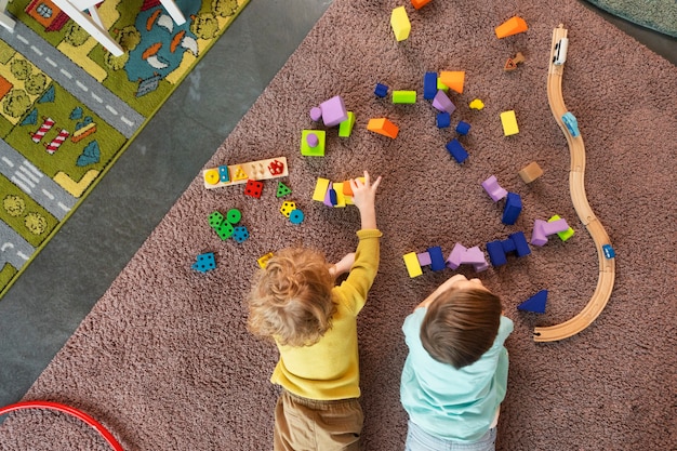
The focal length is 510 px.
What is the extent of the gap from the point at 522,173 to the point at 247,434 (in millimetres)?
850

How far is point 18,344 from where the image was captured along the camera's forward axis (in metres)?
1.19

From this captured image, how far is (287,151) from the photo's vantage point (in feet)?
3.88

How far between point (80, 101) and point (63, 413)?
0.72 metres

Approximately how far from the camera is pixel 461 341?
2.78ft

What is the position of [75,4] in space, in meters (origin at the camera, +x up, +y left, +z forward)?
(0.45, 0.54, 1.06)

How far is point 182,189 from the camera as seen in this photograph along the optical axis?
120cm

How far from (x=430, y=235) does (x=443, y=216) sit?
0.17 ft

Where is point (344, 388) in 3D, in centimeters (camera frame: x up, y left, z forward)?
(-34, -1, 106)

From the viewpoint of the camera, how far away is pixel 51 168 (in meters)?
1.20

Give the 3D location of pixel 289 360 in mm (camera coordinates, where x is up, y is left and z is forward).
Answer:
(-268, 97, 1017)

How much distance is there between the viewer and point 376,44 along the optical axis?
119 cm

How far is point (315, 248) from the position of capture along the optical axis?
3.83ft

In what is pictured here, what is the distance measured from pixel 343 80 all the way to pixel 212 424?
2.77 ft

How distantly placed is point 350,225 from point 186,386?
53cm

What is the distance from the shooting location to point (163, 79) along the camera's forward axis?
3.98 ft

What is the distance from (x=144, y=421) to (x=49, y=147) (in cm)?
67

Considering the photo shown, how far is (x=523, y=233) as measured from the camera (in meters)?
1.15
